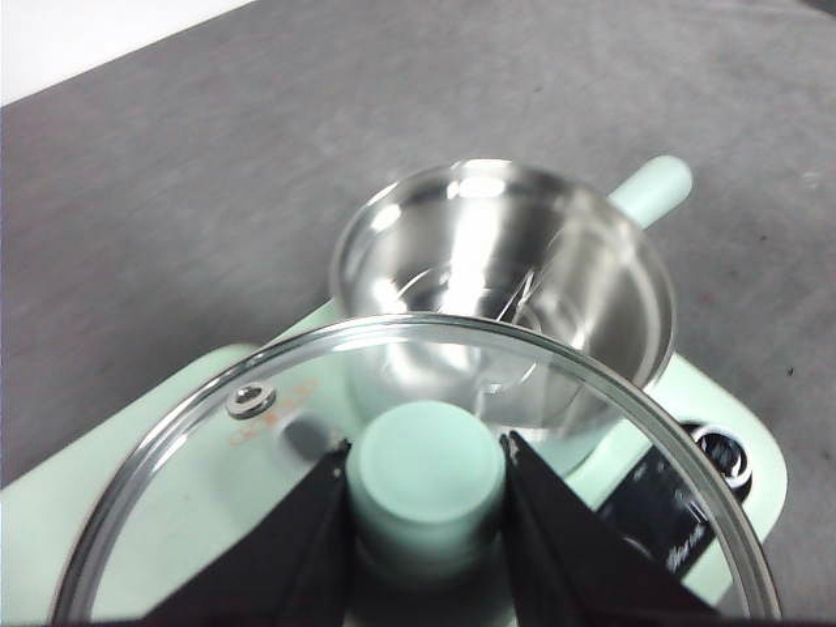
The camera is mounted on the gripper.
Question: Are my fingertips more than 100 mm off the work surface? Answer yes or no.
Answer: yes

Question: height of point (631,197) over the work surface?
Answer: 117 mm

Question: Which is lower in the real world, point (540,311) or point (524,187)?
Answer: point (540,311)

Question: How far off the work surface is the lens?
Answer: 360 mm

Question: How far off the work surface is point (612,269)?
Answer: 115 mm

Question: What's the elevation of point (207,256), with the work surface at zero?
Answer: 0 mm

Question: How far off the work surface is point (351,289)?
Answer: 128 mm

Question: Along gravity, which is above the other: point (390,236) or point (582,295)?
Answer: point (390,236)

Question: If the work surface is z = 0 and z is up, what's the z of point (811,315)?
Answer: 0 mm

